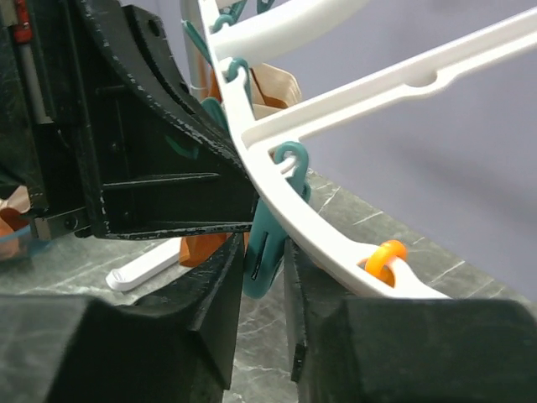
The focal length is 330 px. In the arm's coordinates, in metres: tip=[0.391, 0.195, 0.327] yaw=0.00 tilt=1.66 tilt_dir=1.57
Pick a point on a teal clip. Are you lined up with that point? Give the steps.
Teal clip: at (267, 244)
Where the gripper would land, going straight down: (263, 240)
Offset right in the image ≈ 0.002 m
Offset up in the image ≈ -0.012 m
Image right, in the arm's axes = (cos(yaw), sin(yaw)) = (cos(0.00), sin(0.00)) = (1.000, 0.000)
Image up, in the arm's axes = (-sin(yaw), cos(yaw)) = (0.000, 1.000)
Move = offset right · image right + offset up · image up = 0.002 · (1.000, 0.000) + (-0.012) · (0.000, 1.000) = (0.002, -0.012) m
Target = tip + move = (0.391, 0.195) + (0.002, -0.012) = (0.393, 0.183) m
Distance to move = √(0.002² + (-0.012)²) = 0.012 m
Lined up (within 0.02 m)? 0.012 < 0.02, so yes
